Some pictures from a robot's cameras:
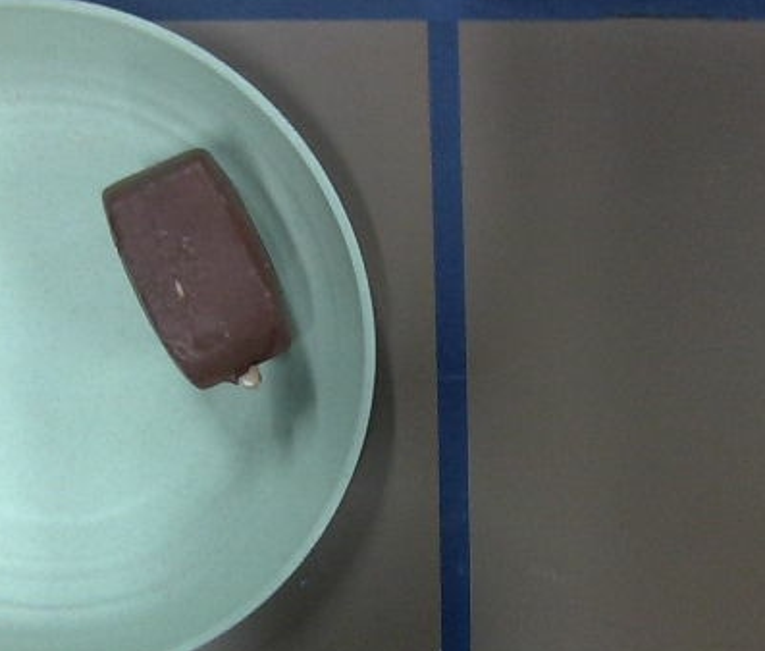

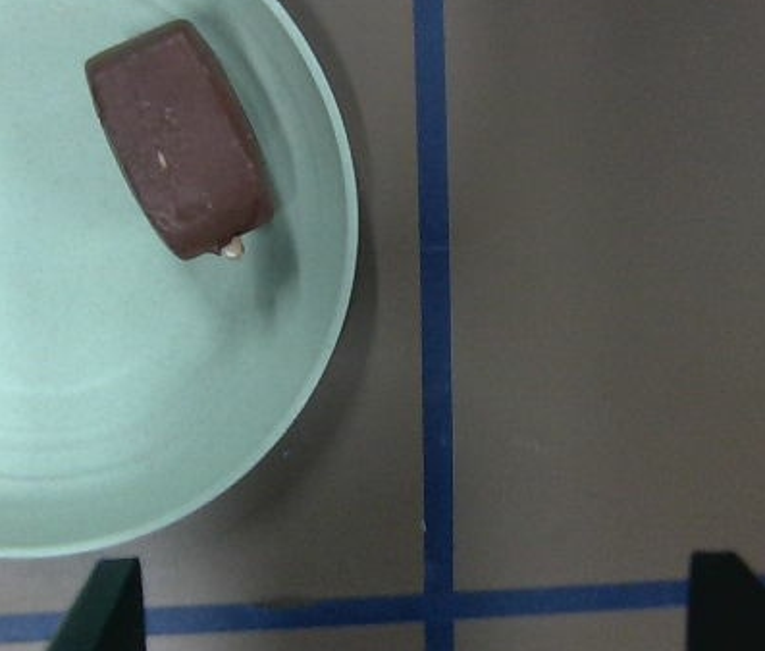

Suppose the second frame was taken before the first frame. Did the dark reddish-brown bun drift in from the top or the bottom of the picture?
The top.
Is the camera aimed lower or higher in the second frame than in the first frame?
Lower.
